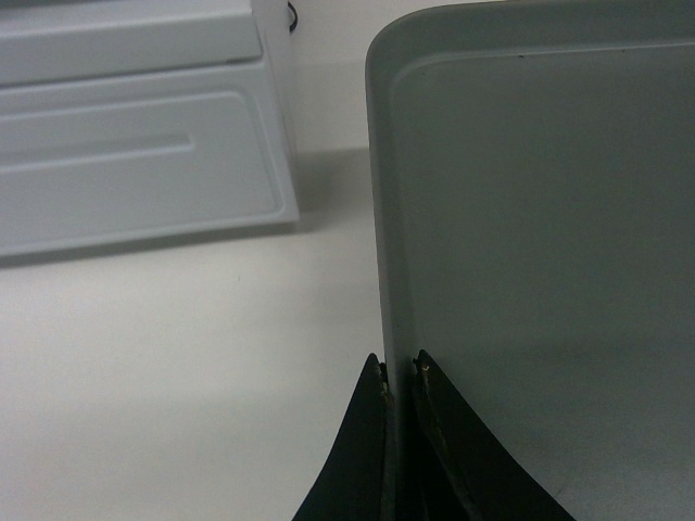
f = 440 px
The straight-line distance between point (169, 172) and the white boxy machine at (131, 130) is 1.0 in.
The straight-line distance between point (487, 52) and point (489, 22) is 0.4 in.
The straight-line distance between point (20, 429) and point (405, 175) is 8.2 in.
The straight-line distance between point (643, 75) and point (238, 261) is 8.0 in.
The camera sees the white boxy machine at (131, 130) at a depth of 7.2 in.
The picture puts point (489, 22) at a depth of 6.6 in.
